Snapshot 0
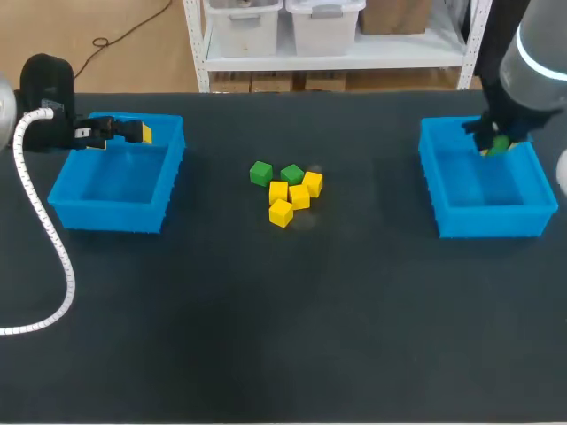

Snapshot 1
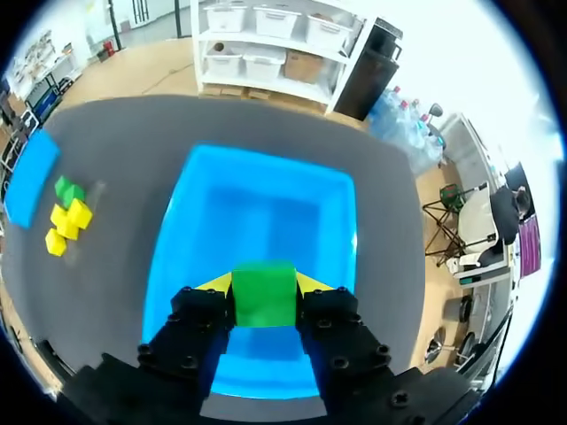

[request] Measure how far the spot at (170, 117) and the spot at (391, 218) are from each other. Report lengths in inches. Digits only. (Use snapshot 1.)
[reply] 16.4
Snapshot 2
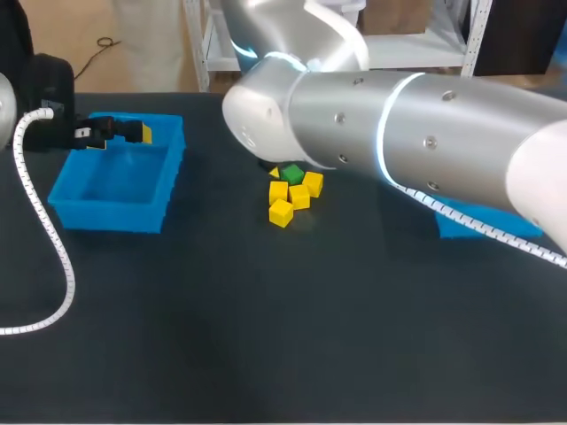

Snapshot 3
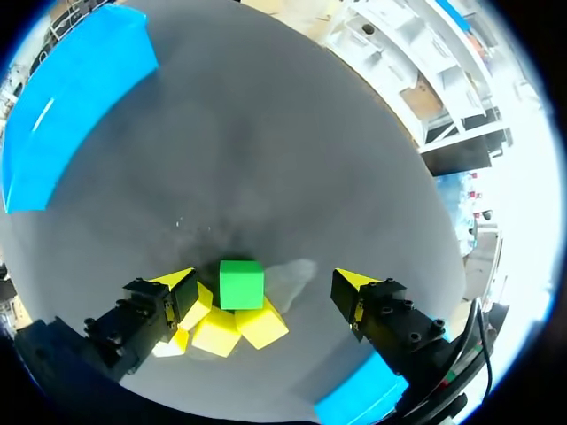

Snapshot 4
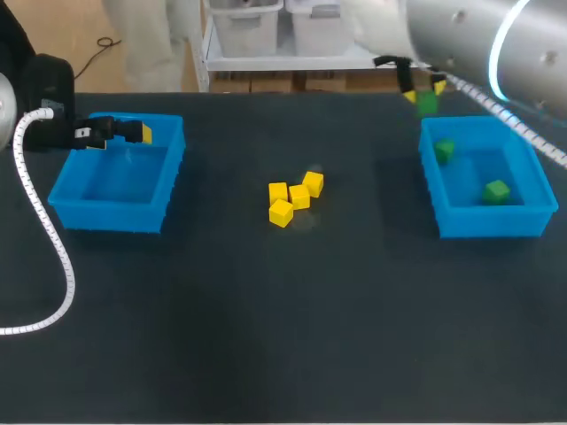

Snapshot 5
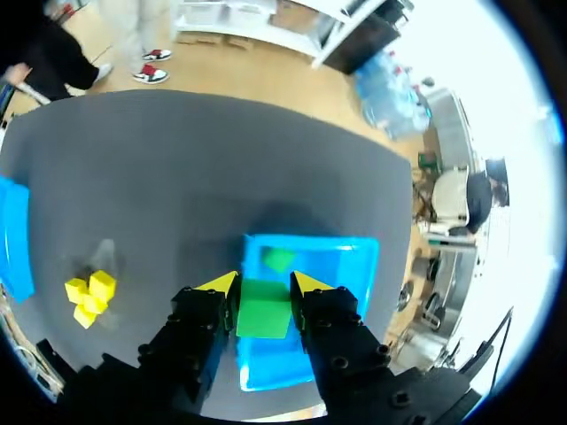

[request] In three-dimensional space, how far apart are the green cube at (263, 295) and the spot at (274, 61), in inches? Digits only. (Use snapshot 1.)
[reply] 54.6
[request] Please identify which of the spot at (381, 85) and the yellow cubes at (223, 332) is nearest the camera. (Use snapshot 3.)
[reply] yellow cubes at (223, 332)
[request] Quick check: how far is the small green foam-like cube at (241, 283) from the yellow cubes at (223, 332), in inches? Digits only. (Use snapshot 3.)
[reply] 1.7
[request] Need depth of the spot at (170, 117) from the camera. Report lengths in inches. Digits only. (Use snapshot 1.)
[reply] 10.8
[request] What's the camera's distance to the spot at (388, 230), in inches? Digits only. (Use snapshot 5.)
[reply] 12.3
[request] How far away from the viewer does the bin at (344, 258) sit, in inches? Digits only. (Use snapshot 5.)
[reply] 10.5
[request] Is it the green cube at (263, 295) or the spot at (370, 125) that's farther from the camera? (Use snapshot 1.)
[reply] spot at (370, 125)
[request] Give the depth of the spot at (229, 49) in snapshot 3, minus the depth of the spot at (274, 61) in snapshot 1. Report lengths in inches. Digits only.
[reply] -33.8
